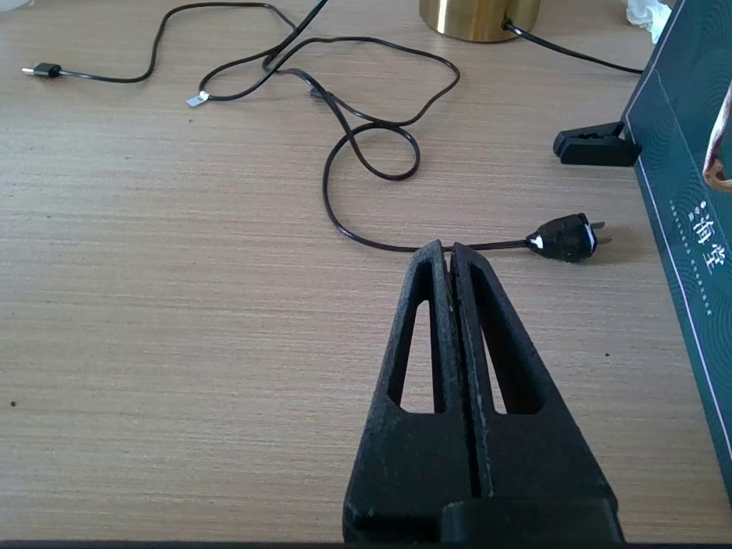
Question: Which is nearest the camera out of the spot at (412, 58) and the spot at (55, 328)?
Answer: The spot at (55, 328).

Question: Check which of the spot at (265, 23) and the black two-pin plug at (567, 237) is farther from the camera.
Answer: The spot at (265, 23).

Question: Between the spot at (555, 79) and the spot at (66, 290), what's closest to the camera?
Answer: The spot at (66, 290).

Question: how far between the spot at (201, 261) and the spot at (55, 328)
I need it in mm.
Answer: About 98mm.

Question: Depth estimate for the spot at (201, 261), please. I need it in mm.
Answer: About 364mm.

